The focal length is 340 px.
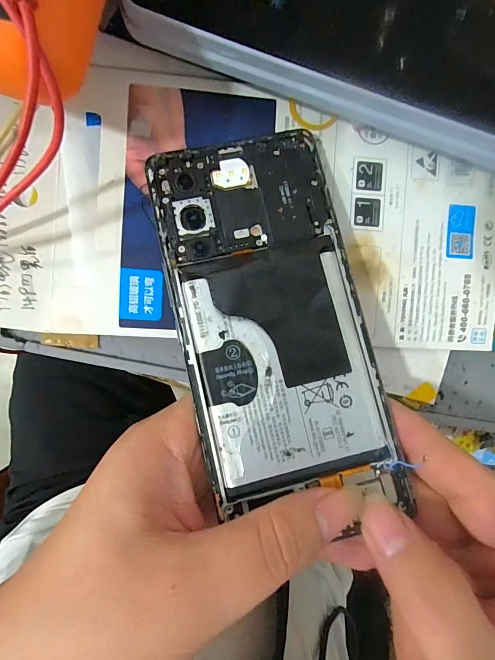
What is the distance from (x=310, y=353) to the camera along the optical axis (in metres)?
0.13

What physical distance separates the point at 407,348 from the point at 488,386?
56 mm

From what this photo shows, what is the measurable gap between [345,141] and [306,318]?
3.42 inches

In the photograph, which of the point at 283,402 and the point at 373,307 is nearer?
the point at 283,402

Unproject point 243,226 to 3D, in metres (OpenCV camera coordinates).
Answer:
(-0.002, -0.042, 0.139)

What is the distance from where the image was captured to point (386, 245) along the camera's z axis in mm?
158

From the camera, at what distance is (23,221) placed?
0.470 feet

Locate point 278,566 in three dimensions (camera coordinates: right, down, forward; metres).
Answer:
(0.009, 0.071, 0.101)

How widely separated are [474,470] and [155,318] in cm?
13.8

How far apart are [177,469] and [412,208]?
0.501 feet

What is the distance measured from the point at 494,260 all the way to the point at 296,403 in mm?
122

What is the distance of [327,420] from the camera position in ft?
0.43

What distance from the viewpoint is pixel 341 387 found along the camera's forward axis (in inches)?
5.21

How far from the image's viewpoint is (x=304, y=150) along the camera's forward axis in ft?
0.48

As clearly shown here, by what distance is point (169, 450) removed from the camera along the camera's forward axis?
0.394ft

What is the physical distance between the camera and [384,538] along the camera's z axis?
11.7 centimetres

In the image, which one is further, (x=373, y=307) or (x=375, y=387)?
(x=373, y=307)

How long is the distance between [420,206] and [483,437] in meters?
0.13

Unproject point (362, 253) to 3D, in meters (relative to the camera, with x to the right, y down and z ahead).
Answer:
(0.054, -0.036, 0.157)

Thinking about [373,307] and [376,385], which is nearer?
[376,385]

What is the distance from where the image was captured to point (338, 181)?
155 millimetres
